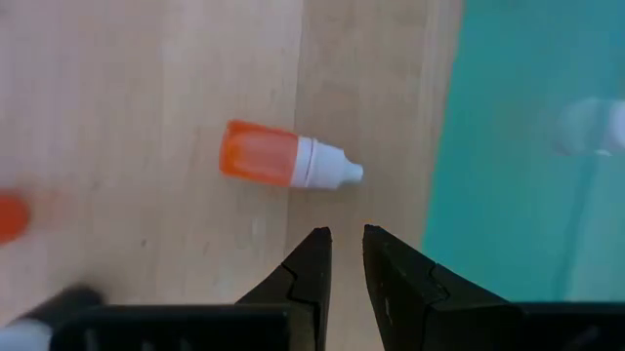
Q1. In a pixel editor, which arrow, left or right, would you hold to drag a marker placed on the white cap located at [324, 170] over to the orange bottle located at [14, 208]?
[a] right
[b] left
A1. b

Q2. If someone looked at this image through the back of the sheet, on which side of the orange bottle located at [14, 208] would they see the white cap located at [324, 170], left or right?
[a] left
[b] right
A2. a

